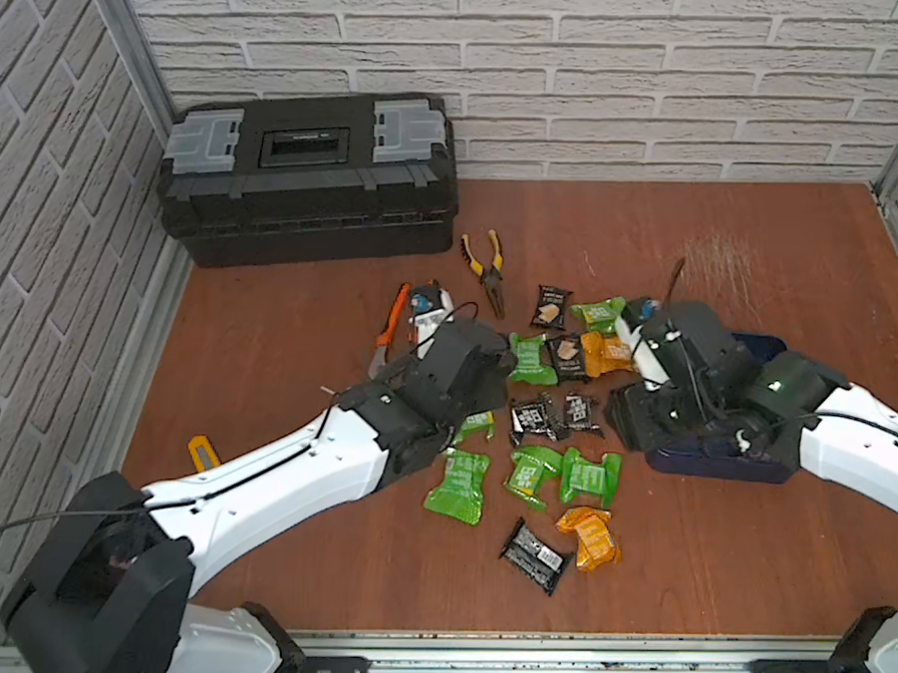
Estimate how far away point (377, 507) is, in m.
0.887
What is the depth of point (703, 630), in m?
0.804
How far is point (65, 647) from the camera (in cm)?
42.7
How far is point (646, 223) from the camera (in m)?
1.184
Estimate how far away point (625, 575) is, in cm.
84.2
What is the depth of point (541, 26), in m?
1.048
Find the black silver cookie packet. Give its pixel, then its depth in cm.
(524, 420), 93.6 cm
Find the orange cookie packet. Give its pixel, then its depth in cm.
(593, 530), 85.5 cm
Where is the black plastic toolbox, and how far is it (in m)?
(288, 179), 0.994 m
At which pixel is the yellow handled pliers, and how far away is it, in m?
(499, 257), 1.116 m
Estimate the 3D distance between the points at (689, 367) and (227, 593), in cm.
59.2
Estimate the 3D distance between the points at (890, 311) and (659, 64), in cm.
50.2
